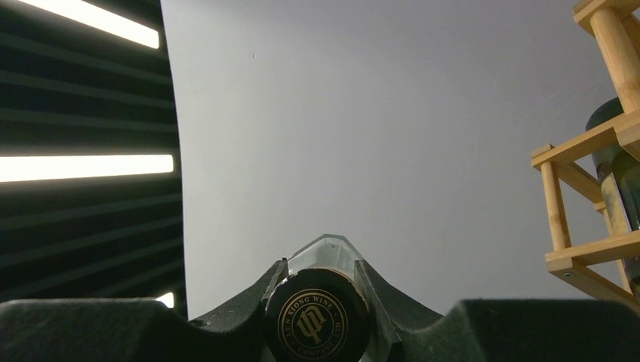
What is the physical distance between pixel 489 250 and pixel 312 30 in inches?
19.28

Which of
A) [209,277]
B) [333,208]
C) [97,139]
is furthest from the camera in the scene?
[97,139]

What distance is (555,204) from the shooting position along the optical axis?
11.52 inches

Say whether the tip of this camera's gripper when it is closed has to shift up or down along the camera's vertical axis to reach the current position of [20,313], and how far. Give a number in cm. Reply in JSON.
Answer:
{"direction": "up", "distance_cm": 2.3}

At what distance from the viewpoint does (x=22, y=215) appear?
4.868ft

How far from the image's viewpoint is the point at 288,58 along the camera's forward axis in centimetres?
61.8

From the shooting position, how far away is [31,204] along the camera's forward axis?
1.539 m

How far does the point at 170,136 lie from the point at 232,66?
1955 millimetres

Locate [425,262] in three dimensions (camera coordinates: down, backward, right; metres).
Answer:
(0.136, -0.577, 0.176)

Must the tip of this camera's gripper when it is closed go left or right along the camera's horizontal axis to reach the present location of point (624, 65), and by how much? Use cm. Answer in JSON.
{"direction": "right", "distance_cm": 16.4}

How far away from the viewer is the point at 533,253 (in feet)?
1.672

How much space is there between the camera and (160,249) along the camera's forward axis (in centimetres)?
223.9

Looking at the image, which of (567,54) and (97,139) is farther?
(97,139)

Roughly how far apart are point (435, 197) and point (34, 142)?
6.292 ft

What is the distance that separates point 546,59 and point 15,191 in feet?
6.593

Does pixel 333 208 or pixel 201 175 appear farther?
pixel 201 175

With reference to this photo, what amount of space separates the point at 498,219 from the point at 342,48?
39.0 cm

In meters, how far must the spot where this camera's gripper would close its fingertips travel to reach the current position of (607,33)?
0.219

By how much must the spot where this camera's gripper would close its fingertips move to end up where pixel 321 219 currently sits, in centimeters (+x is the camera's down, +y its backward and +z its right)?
(3.0, -49.6, -0.5)

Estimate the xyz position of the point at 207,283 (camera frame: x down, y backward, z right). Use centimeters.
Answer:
(23.7, -78.7, -28.6)

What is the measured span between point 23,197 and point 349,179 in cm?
171.2

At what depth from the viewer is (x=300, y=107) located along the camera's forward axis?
624 mm

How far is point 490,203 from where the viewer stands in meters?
0.522

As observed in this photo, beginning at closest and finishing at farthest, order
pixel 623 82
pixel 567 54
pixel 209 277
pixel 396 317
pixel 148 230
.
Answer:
pixel 396 317
pixel 623 82
pixel 567 54
pixel 209 277
pixel 148 230

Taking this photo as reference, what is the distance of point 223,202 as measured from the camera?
2.399 ft

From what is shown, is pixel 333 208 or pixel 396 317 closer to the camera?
pixel 396 317

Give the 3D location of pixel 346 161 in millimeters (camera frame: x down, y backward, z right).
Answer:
(-44, -605, 37)
